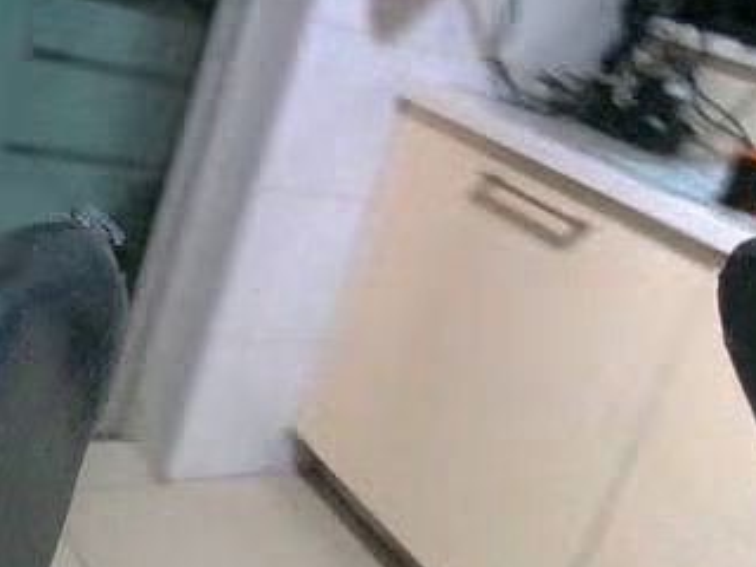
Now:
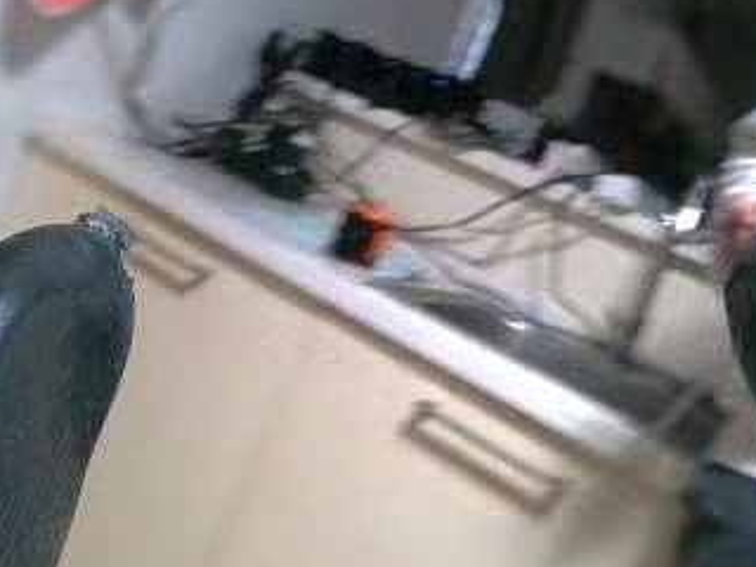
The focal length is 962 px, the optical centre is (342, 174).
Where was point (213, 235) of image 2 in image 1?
[592, 186]
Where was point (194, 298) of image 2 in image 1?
[572, 252]
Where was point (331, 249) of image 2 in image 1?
[722, 200]
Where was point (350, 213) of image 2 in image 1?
[744, 160]
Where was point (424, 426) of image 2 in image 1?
out of view
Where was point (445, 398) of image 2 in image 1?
out of view
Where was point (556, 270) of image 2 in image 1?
out of view
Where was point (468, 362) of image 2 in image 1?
out of view
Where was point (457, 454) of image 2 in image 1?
out of view
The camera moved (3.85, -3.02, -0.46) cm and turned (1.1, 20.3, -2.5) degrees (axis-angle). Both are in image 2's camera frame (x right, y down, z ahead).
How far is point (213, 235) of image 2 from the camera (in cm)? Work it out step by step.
In image 1: (592, 186)
Lens distortion: small
Without the rotation = (592, 186) rotated by (-1.1, -20.3, 2.5) degrees = (244, 207)
Parallax in x = 244 - 213 = 31 px
Pixels from centre = 244 - 342 = -98 px
Depth = (focal length · move right - pixels from centre · move ahead) / parallax = (962 · 3.85 - (-98) · (-0.46)) / 31 = (3703.7 - 45.08) / 31 = 3658.62 / 31 = 118.0 cm
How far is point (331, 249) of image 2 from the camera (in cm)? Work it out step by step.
In image 1: (722, 200)
Lens distortion: small
Without the rotation = (722, 200) rotated by (-1.1, -20.3, 2.5) degrees = (362, 224)
Parallax in x = 362 - 331 = 31 px
Pixels from centre = 362 - 342 = 20 px
Depth = (focal length · move right - pixels from centre · move ahead) / parallax = (962 · 3.85 - 20 · (-0.46)) / 31 = (3703.7 - (-9.2)) / 31 = 3712.9 / 31 = 119.8 cm
